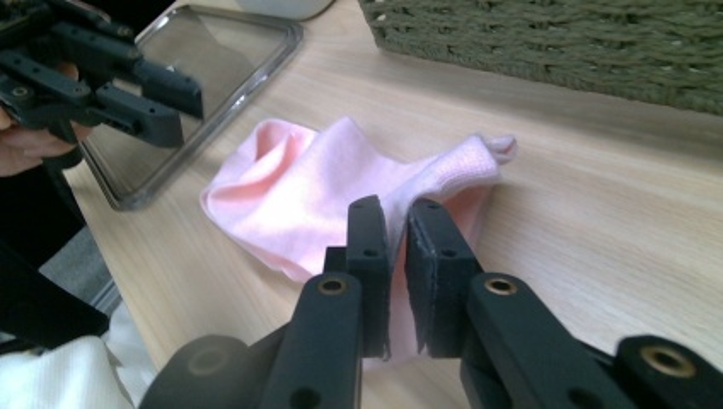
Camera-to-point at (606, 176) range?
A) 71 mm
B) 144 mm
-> B) 144 mm
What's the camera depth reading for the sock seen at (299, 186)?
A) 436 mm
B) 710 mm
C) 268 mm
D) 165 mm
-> D) 165 mm
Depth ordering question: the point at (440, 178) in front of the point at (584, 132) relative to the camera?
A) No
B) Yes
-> B) Yes
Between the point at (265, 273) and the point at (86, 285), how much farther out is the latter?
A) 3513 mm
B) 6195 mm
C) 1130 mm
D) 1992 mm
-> C) 1130 mm
